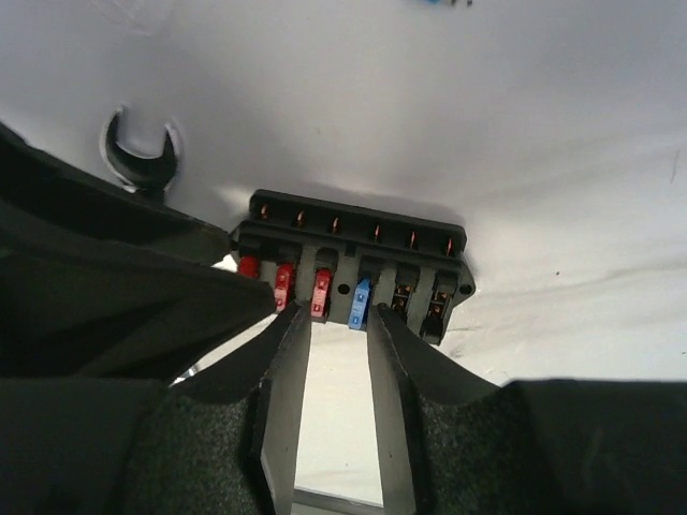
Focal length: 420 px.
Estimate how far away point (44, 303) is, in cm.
10.5
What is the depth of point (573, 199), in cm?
17.4
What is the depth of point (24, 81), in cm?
17.8
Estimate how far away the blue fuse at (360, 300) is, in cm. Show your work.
Physical size ≈ 2.1 cm
Edge pixels: (355, 328), (365, 278)
Size in the image = √((365 − 355)² + (328 − 278)²) = 51 px
Distance from the camera = focal length × physical size / size in the image = 420 × 2.1 / 51 = 17.3 cm
